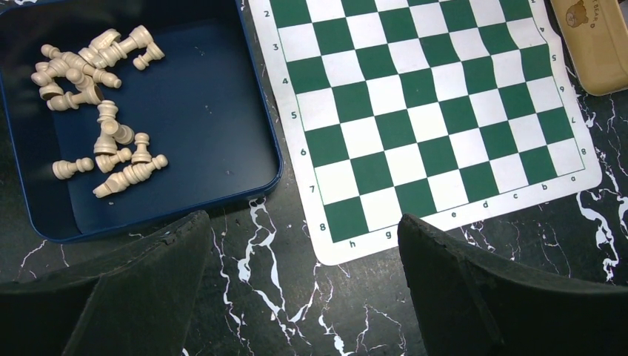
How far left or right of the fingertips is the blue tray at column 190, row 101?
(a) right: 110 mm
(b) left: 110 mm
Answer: b
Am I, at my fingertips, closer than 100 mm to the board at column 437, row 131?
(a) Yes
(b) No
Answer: b
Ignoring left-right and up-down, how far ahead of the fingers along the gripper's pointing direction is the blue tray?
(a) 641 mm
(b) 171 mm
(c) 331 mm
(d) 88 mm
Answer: b
